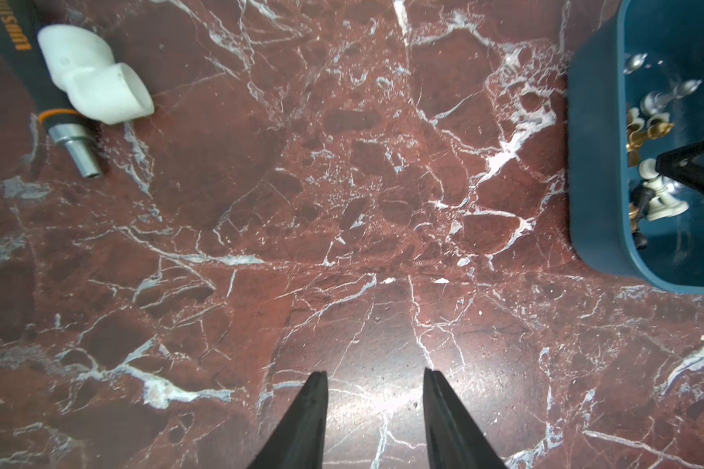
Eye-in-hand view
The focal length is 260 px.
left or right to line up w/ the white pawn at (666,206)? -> Right, as far as I can tell.
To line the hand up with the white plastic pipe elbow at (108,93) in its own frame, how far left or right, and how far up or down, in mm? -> It's 192 millimeters to the left and 87 millimeters up.
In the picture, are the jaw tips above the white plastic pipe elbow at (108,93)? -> No.
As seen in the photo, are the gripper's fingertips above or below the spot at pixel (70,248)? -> The gripper's fingertips appear below the spot at pixel (70,248) in the photo.
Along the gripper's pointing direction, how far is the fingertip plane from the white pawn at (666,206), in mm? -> 191 millimeters more.
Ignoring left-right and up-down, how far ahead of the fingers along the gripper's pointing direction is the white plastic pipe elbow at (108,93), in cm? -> It's 14.9 centimeters.
